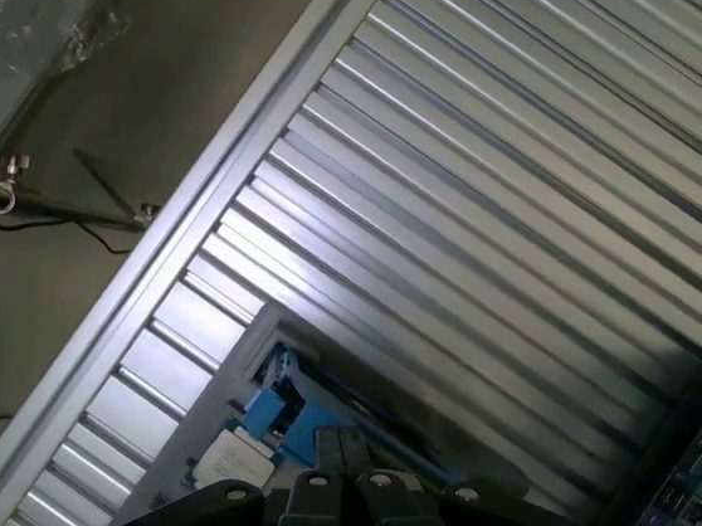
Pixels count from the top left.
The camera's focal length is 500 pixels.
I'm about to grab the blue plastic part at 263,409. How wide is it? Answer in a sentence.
In reality, the blue plastic part at 263,409 is 0.016 m wide.
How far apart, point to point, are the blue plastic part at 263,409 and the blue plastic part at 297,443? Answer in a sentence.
The distance of the blue plastic part at 263,409 from the blue plastic part at 297,443 is about 0.017 m.
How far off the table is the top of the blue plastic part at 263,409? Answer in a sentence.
Measured up from the table, the highest point of the blue plastic part at 263,409 is at 0.164 m.
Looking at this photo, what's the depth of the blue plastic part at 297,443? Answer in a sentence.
The image puts the blue plastic part at 297,443 at a depth of 0.176 m.
